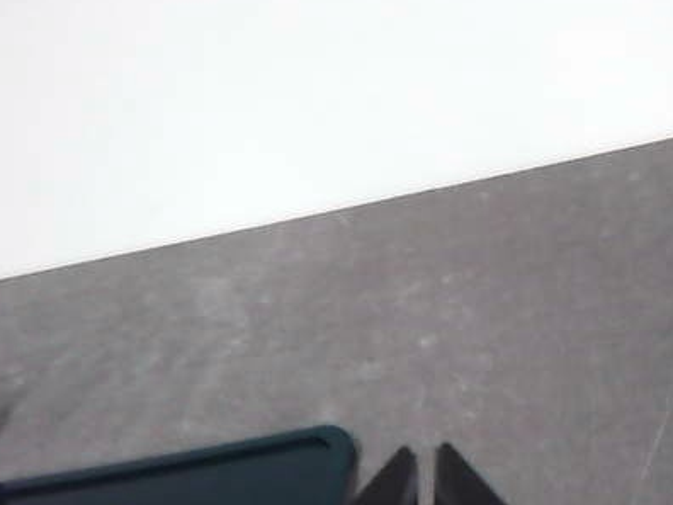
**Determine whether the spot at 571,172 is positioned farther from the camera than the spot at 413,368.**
Yes.

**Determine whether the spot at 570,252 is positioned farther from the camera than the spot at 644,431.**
Yes.

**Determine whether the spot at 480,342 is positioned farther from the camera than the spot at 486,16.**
No.

